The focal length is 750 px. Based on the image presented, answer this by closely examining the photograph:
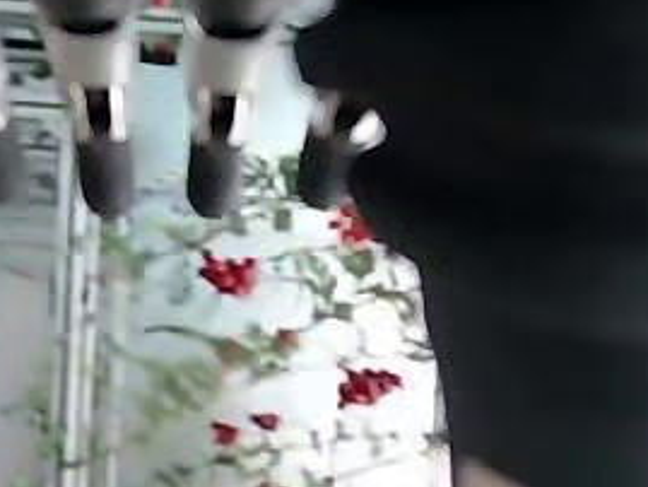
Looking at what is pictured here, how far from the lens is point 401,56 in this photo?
0.238ft

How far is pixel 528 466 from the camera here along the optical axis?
3.13 inches

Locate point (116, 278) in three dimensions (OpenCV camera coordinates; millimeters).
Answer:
(-287, 44, 1038)

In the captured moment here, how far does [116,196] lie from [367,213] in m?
0.102

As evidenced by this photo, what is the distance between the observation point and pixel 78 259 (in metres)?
0.987

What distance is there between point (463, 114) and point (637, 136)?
14 millimetres

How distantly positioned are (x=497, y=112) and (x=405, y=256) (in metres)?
0.019

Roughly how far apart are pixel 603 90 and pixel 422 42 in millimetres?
15

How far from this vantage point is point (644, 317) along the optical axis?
2.70 inches

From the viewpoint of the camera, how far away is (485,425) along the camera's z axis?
8.2cm

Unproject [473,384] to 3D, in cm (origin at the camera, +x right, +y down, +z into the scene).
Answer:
(1.5, 1.5, 8.1)

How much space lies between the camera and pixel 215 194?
0.182 metres

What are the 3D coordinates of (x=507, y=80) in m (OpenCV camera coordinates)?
(0.014, -0.012, 0.067)

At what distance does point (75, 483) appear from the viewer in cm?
92.3

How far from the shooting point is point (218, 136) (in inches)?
6.65

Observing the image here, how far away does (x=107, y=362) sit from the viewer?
1010 millimetres
